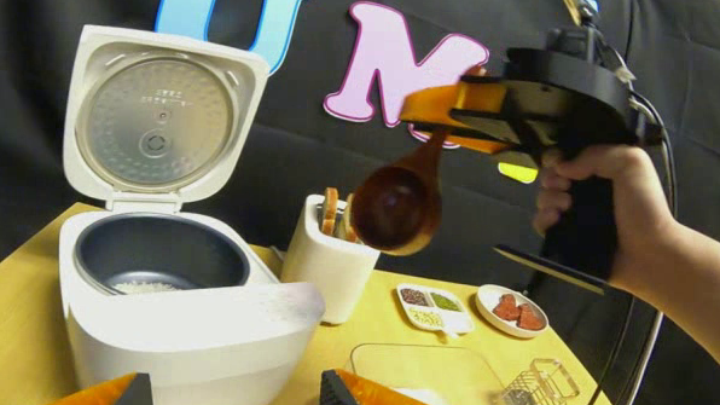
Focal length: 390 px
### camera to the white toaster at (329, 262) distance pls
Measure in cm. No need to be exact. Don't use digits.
Fifty-six centimetres

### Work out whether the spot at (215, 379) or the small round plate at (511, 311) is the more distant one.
The small round plate at (511, 311)

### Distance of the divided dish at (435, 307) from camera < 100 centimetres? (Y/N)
Y

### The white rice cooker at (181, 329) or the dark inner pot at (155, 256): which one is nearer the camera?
The white rice cooker

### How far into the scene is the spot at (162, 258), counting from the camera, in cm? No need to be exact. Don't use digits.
Forty-seven centimetres

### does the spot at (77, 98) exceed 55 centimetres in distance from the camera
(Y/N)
N

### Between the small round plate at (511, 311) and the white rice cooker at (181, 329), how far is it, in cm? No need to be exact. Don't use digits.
Eighty centimetres

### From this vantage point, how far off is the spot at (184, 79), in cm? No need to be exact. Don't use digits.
Thirty-nine centimetres

